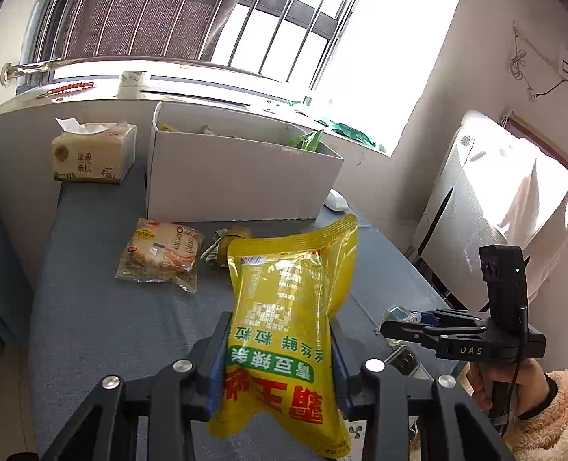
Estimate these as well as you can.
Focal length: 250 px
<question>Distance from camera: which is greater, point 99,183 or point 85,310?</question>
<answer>Point 99,183</answer>
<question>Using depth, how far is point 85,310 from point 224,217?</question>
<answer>~9 inches</answer>
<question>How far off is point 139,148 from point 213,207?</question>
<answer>~10 inches</answer>
